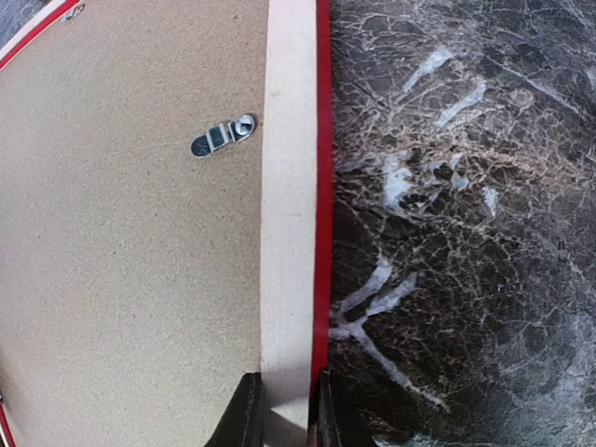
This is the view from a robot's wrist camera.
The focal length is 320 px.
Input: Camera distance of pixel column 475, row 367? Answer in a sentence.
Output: The distance from the camera to pixel column 475, row 367 is 8.4 cm.
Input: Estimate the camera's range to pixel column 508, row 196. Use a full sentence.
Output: The camera's distance to pixel column 508, row 196 comes out to 8.2 cm.
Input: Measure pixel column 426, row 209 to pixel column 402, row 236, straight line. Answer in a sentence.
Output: A straight line from pixel column 426, row 209 to pixel column 402, row 236 would be 1.1 cm long.
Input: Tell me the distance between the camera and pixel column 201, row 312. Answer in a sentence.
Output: Pixel column 201, row 312 has a depth from the camera of 10.8 cm.
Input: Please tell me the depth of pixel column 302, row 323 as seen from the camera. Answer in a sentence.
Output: The camera sees pixel column 302, row 323 at a depth of 8.5 cm.
